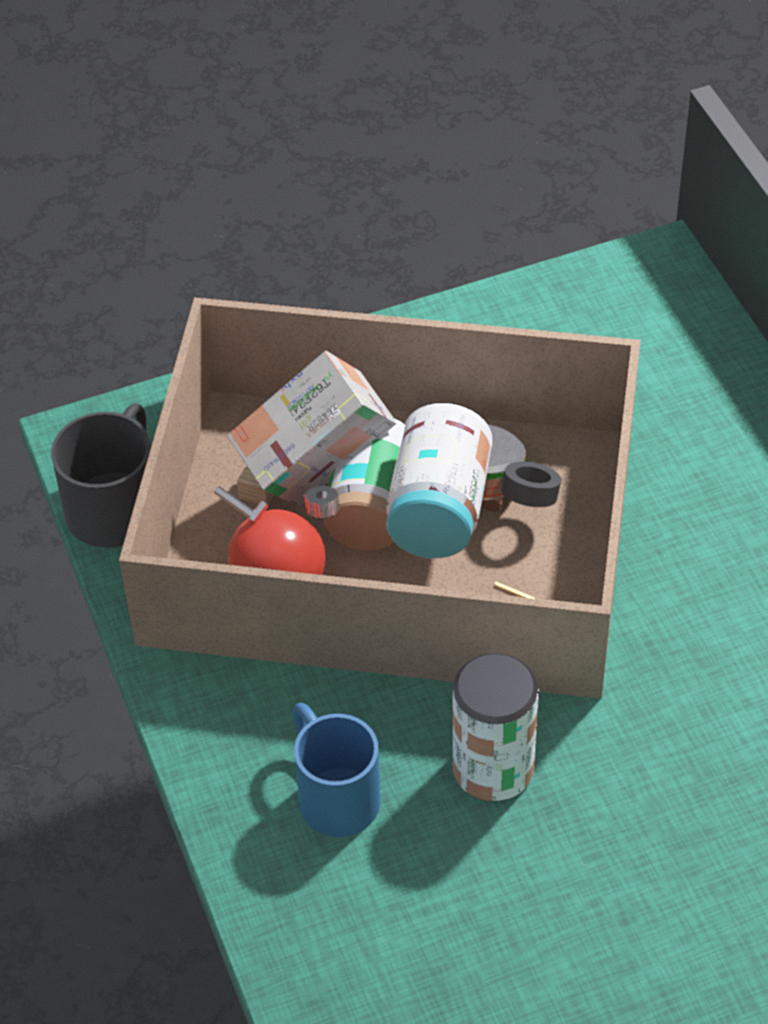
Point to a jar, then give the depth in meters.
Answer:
[438,481], 1.811 meters

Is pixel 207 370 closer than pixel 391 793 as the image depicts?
No

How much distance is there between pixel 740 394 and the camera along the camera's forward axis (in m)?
2.055

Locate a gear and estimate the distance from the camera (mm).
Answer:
(322, 501), 1878 mm

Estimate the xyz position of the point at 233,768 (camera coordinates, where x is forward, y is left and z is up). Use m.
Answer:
(1.811, 0.124, -0.211)

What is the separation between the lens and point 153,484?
73.29 inches

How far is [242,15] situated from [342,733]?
1.985 metres

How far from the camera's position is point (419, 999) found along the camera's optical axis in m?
1.678

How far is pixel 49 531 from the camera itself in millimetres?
2846

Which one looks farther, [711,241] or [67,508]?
[711,241]

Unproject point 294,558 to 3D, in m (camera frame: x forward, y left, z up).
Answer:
(1.853, 0.075, -0.039)

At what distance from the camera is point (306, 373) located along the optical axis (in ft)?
6.211

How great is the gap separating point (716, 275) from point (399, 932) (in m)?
0.775

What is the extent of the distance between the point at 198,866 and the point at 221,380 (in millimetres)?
503

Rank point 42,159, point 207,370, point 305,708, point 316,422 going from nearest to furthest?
point 305,708 → point 316,422 → point 207,370 → point 42,159

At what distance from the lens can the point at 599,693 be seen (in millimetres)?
1841

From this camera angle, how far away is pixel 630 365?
1.919m

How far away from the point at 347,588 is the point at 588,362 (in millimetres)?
338

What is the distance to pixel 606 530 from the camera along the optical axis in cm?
195.4
